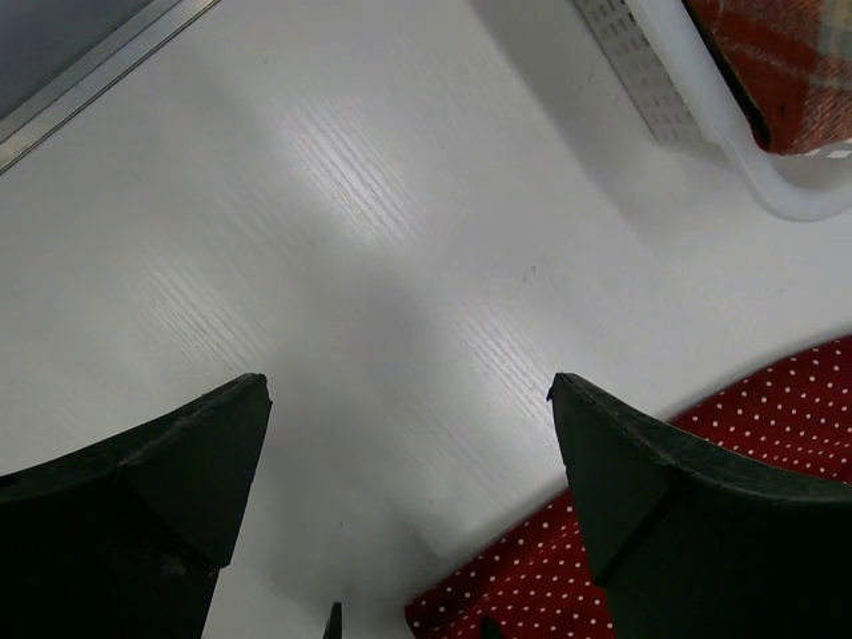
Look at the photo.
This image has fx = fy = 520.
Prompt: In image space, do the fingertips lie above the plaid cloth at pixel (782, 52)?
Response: No.

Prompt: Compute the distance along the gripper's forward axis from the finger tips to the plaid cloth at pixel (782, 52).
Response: 10.9cm.

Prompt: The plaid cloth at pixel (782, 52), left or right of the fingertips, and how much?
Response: Right 13.2cm.

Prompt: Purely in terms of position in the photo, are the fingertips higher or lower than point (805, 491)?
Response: Higher.

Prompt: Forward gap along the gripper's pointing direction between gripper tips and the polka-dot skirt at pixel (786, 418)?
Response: 8.5cm.

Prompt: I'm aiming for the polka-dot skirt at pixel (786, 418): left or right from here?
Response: Right.

